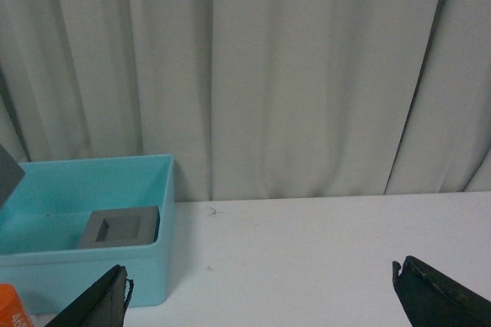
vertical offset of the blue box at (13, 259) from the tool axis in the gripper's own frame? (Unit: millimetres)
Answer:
165 down
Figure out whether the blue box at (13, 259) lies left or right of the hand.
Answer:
left
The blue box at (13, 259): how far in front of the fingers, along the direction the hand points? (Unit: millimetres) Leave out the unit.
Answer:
189
